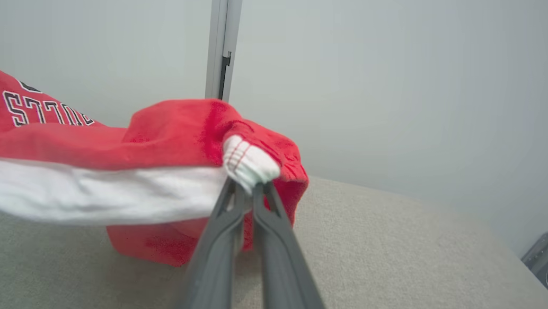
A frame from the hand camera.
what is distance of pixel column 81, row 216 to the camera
Around 9.4 cm.
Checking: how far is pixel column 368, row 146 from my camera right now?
That's 70.1 cm.
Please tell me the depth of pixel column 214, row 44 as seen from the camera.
Around 63.1 cm.
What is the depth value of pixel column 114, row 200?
Somewhere near 9.4 cm.
